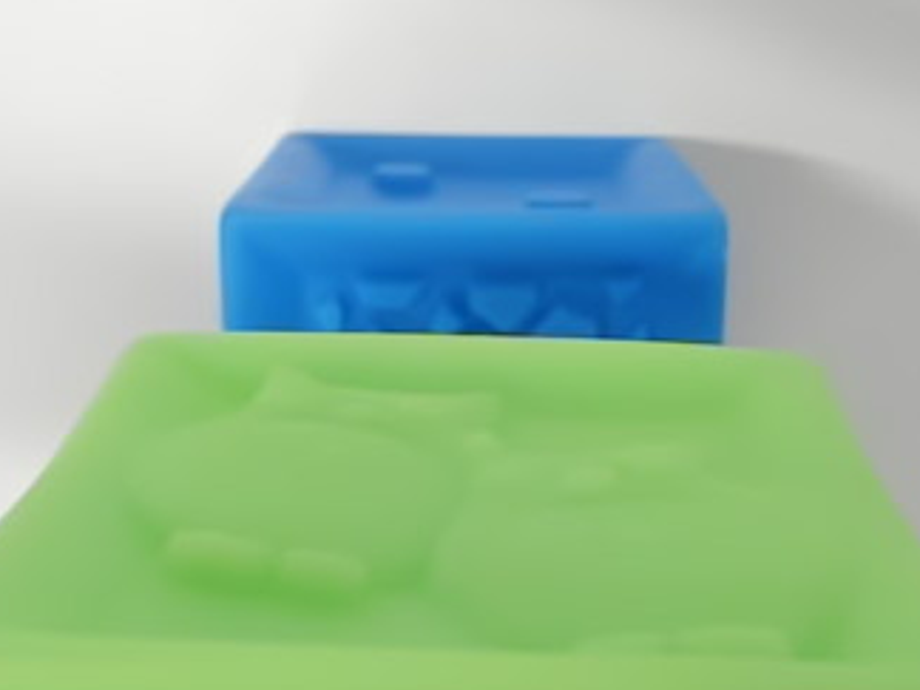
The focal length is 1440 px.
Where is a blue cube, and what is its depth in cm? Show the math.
Position in the image: (586, 237)
Endpoints: (222, 227), (725, 241)
Span in the image = sqrt((725 - 222)^2 + (241 - 227)^2) = 503 px
Real span ≈ 5.3 cm
Distance from the camera = focal length * real span / span in the image = 1440 * 5.3 / 503 = 15.2 cm
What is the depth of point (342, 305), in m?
0.15
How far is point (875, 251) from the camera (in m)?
0.20
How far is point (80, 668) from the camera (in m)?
0.07
